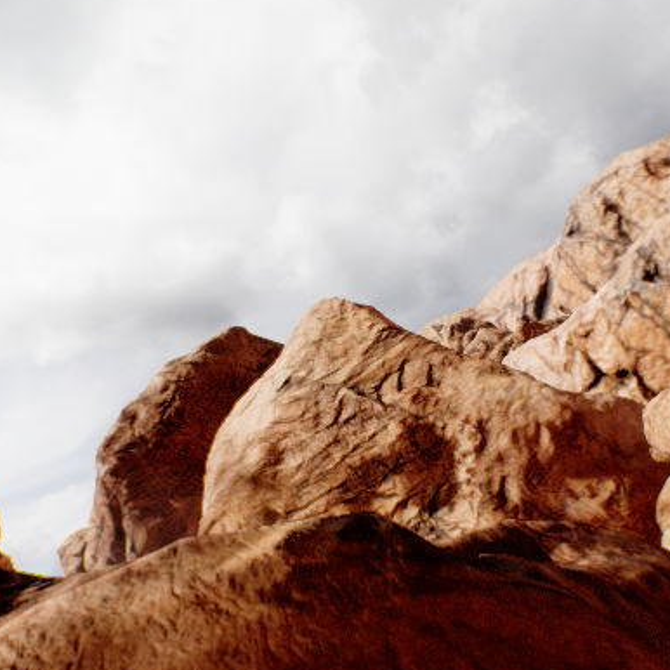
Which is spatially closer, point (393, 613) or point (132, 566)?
point (393, 613)

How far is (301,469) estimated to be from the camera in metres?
31.7

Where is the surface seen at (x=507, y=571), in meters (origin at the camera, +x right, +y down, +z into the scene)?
(2.04, 2.80, 6.41)

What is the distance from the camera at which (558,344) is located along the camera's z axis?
221ft

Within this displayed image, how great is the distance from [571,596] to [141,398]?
56.2 m

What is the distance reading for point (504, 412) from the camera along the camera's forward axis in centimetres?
3089

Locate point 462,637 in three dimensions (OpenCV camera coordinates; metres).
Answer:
(1.06, 2.51, 4.52)

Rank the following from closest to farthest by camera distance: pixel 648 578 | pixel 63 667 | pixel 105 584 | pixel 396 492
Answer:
1. pixel 63 667
2. pixel 105 584
3. pixel 648 578
4. pixel 396 492

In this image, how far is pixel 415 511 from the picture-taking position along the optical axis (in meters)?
29.7

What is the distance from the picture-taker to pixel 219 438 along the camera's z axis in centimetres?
4124

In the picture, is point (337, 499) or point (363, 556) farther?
point (337, 499)

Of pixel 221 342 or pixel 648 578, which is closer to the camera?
pixel 648 578

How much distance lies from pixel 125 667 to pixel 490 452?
2781 centimetres

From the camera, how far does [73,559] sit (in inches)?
2640

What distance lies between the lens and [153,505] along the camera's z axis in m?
49.9

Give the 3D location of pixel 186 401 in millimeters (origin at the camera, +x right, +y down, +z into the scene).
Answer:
(-14386, 6650, 55439)

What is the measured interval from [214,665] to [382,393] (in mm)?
30938

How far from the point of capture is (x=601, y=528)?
10.9 metres

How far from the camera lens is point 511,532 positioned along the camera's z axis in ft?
33.1

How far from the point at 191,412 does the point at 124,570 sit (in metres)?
51.3

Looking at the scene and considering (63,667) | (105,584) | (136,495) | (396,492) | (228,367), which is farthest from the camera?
(228,367)

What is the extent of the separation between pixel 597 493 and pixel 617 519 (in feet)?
4.89

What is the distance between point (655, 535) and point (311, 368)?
908 inches
